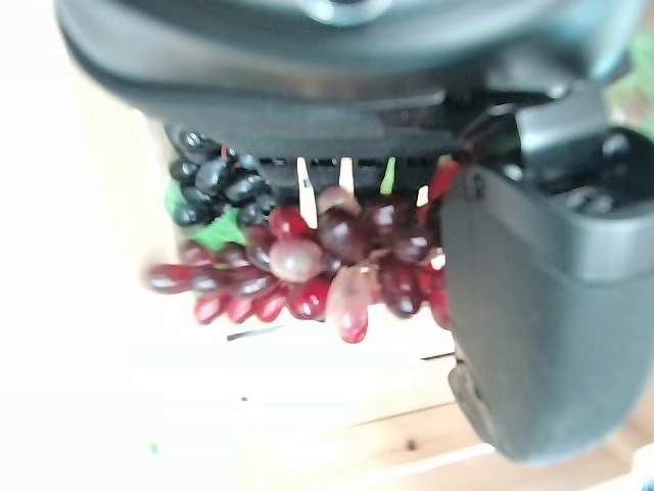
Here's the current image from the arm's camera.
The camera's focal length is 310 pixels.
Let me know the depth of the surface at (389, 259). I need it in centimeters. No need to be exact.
11
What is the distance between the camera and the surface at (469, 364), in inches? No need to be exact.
3
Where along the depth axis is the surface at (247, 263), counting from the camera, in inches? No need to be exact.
6
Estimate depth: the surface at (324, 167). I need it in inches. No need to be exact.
4
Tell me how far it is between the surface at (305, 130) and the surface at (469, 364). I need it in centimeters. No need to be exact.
7
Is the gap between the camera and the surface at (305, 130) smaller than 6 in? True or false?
true
